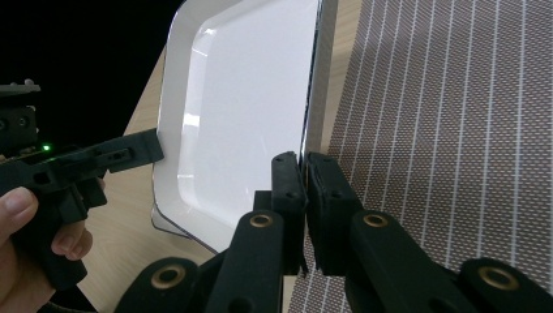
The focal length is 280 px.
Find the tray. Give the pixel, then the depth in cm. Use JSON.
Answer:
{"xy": [240, 98], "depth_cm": 18.9}

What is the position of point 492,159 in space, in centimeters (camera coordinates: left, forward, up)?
(-11.7, 15.1, -0.1)

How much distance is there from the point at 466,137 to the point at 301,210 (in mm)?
137

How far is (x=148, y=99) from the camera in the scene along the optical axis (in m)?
0.559

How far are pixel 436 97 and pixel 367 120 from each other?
0.155 ft

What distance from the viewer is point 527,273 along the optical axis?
4.98 inches

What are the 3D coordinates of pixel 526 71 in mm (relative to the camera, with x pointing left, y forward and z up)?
(-140, 157, 48)

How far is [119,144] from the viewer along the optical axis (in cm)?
20.3

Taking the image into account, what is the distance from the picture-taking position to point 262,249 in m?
0.061

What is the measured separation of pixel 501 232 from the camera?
0.137 metres

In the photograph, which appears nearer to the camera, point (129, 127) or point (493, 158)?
point (493, 158)

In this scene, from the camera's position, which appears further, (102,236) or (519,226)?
(102,236)

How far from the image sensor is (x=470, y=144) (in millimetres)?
161

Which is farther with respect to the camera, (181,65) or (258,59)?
(181,65)

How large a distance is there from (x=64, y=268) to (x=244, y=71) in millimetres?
215

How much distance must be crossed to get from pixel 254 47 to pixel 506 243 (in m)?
0.176

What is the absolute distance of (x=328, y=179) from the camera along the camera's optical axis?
0.280 feet

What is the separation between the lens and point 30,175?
0.185m
